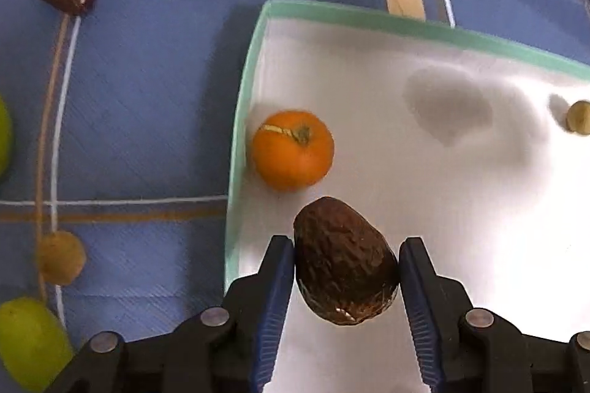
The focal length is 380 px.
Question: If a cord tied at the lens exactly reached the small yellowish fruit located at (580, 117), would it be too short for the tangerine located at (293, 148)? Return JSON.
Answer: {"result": "no"}

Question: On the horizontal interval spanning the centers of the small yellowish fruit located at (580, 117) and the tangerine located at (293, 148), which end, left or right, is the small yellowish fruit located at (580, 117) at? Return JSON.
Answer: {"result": "right"}

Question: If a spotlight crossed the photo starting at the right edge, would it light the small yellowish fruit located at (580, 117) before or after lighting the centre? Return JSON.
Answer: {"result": "before"}

